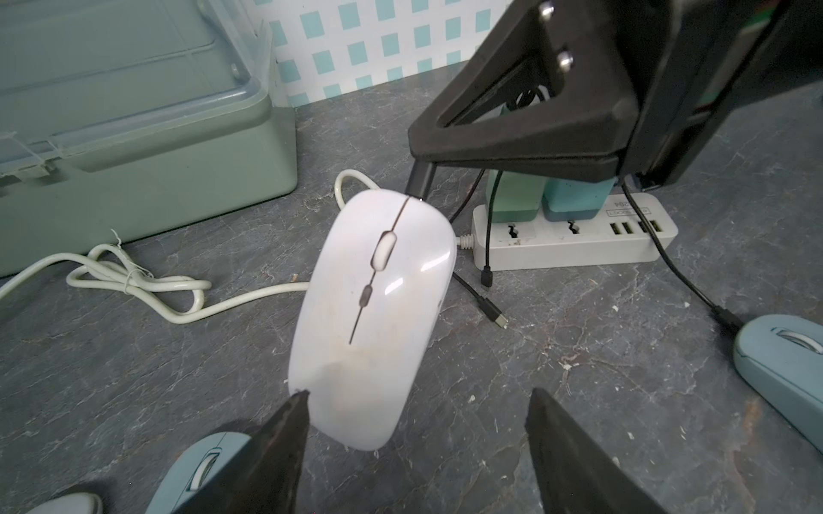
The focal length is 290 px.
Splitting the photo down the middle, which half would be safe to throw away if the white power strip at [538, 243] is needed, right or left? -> Left.
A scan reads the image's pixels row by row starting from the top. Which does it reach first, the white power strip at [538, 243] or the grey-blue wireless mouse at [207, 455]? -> The white power strip.
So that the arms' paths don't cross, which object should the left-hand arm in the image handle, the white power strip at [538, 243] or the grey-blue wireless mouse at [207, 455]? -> The grey-blue wireless mouse.
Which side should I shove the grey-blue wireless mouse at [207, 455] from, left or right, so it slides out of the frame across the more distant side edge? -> Left.
